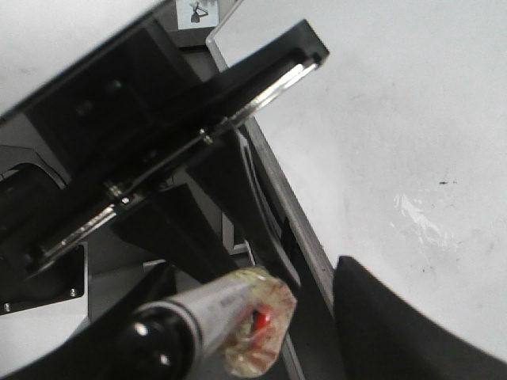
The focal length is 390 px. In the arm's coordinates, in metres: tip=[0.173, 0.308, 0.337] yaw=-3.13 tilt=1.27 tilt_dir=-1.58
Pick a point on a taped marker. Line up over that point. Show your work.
Taped marker: pixel (222, 305)
Spot straight below the gripper: (259, 287)
Offset right in the picture ≈ -0.009 m
Offset up in the picture ≈ -0.021 m
Picture right, in the arm's axes = (cos(yaw), sin(yaw)) = (cos(-3.13), sin(-3.13)) = (-1.000, -0.012)
Picture up, in the arm's axes = (-sin(yaw), cos(yaw)) = (0.012, -1.000)
Move = offset right · picture right + offset up · picture up = -0.009 · (-1.000, -0.012) + (-0.021) · (0.012, -1.000) = (0.009, 0.021) m
Target = tip + move = (0.173, 0.308) + (0.009, 0.021) = (0.182, 0.329) m
Distance to move = √(0.009² + 0.021²) = 0.023 m
Lined up already (within 0.02 m)? 0.023 ≥ 0.02, so no
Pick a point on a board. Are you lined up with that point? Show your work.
Board: pixel (412, 119)
Spot straight below the gripper: (259, 287)
Offset right in the picture ≈ 0.160 m
Offset up in the picture ≈ 0.256 m
Picture right, in the arm's axes = (cos(yaw), sin(yaw)) = (cos(-3.13), sin(-3.13)) = (-1.000, -0.012)
Picture up, in the arm's axes = (-sin(yaw), cos(yaw)) = (0.012, -1.000)
Move = offset right · picture right + offset up · picture up = 0.160 · (-1.000, -0.012) + 0.256 · (0.012, -1.000) = (-0.157, -0.258) m
Target = tip + move = (0.173, 0.308) + (-0.157, -0.258) = (0.016, 0.050) m
Distance to move = √((-0.157)² + (-0.258)²) = 0.302 m
Lined up (within 0.02 m)? 0.302 ≥ 0.02, so no
